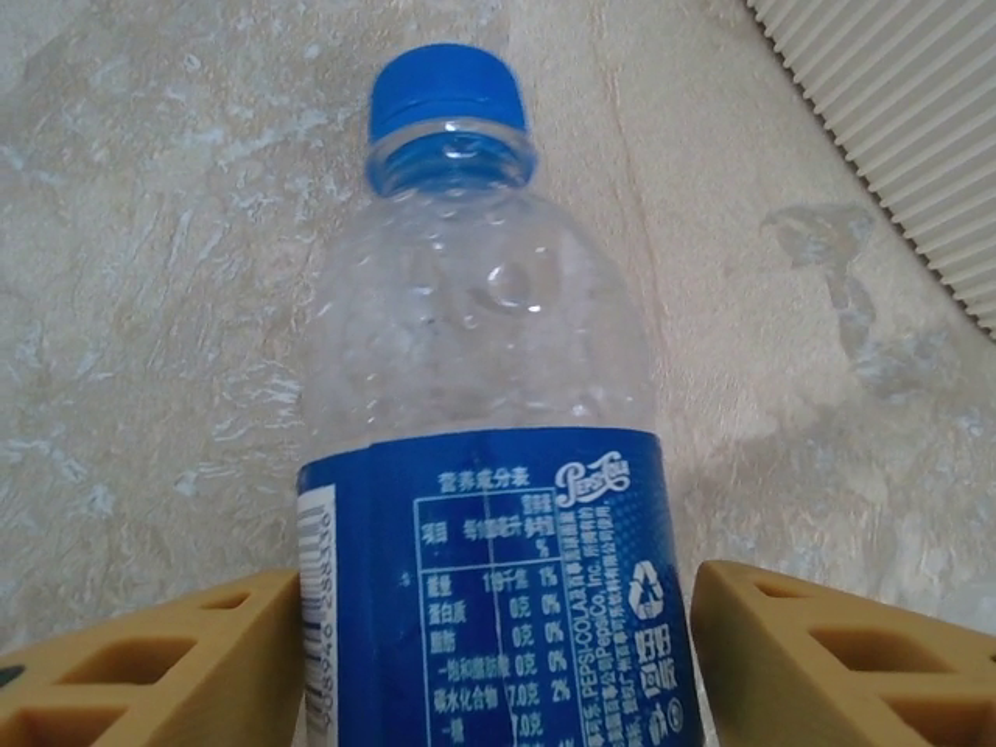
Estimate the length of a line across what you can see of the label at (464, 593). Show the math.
True size ≈ 5.0 cm
Opposite edges: (302, 601), (678, 584)
Apparent size = √((678 − 302)² + (601 − 584)²) = 376 px
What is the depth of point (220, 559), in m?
0.114
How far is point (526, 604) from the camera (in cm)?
6.9
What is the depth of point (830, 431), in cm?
14.5
